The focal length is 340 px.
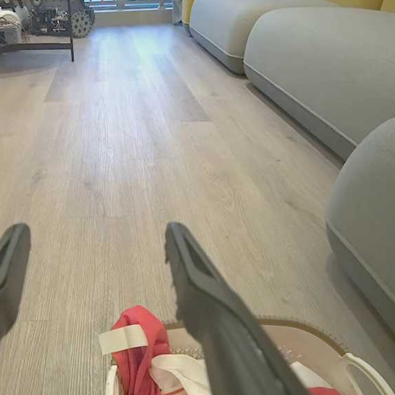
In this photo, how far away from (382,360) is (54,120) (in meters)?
1.268

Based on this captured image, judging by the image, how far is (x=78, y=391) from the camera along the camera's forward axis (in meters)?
0.502

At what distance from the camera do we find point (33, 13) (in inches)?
111.84

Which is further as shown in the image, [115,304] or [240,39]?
[240,39]

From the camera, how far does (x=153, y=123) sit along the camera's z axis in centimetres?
138.5

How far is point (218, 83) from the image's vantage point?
186.6 centimetres

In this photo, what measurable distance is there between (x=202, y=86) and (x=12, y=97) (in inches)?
38.44

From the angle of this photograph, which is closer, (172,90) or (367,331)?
(367,331)

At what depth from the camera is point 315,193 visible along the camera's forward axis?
1058 mm

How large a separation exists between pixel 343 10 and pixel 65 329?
1.606 meters

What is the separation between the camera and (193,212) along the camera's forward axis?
920 mm

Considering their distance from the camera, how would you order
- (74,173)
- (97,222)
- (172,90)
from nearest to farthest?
(97,222)
(74,173)
(172,90)

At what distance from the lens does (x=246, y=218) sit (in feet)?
3.044

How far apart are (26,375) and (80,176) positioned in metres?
0.621

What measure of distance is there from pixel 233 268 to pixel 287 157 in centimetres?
58.3

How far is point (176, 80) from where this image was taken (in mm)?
1884

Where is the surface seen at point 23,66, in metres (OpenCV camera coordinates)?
(-1.094, -0.849, 1.966)

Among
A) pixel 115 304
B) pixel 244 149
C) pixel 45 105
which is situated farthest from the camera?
pixel 45 105

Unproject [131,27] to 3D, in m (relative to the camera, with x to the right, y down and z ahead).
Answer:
(-0.625, -1.673, 3.236)

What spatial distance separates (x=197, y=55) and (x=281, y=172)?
59.16 inches

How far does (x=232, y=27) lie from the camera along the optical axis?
1.882m

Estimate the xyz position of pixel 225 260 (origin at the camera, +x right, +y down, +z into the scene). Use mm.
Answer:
(57, 138, 790)

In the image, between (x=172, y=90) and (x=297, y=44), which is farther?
(x=172, y=90)
